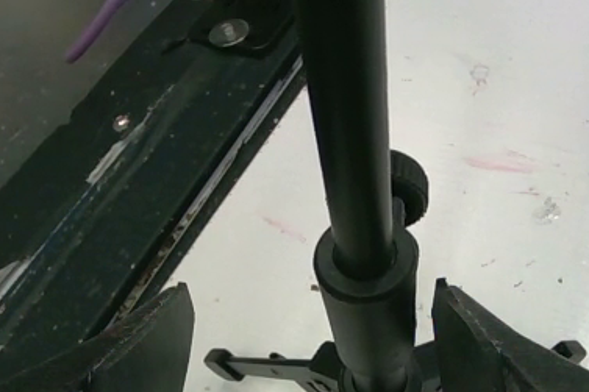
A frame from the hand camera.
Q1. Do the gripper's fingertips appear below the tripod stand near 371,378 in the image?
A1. no

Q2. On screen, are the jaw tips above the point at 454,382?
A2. yes

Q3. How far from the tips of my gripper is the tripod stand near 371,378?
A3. 0.9 inches

